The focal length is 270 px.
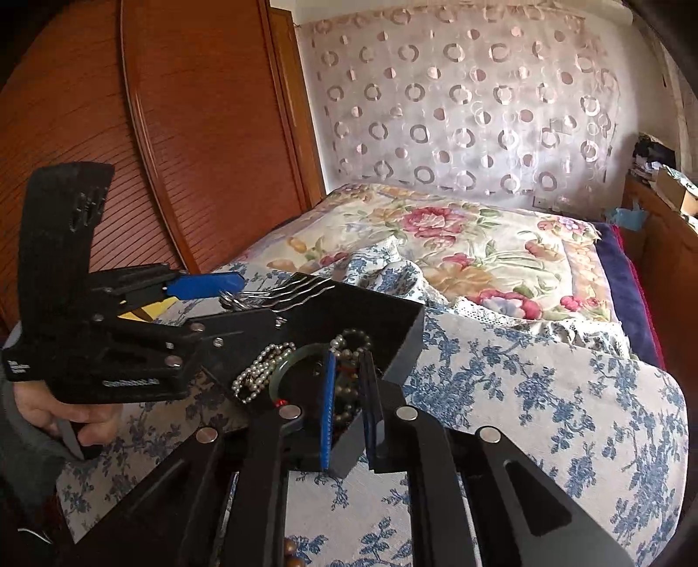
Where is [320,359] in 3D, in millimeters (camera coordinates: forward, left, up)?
(229, 24, -56)

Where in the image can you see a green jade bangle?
(290,360)

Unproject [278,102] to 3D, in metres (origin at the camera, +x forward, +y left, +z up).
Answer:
(0.993, 0.324, 0.898)

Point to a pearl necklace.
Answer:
(258, 371)

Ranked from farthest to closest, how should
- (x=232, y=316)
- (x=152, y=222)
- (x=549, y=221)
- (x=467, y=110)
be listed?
(x=467, y=110)
(x=549, y=221)
(x=152, y=222)
(x=232, y=316)

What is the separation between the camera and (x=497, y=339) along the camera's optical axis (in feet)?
0.708

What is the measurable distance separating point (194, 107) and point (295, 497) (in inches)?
43.39

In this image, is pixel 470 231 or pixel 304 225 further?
pixel 304 225

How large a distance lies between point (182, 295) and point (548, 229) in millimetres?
1212

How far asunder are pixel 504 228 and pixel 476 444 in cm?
108.6

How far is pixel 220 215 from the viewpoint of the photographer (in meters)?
0.938

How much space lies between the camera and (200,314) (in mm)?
328

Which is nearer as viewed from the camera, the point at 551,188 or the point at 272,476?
the point at 272,476

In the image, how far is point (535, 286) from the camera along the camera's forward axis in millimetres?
642

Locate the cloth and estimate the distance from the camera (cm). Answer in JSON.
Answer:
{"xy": [524, 393], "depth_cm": 17.0}

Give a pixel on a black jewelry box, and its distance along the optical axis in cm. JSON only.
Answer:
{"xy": [393, 323], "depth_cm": 20.8}

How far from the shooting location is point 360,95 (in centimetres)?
163.7

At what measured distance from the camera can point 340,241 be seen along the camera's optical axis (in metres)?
0.991

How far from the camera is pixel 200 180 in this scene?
2.680 feet

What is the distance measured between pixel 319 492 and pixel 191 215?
963mm

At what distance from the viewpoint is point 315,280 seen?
0.241m

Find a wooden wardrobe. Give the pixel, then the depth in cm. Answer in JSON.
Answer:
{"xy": [175, 131], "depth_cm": 65.0}

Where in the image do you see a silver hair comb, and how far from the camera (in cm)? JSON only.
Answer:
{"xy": [279, 295], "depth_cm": 24.4}
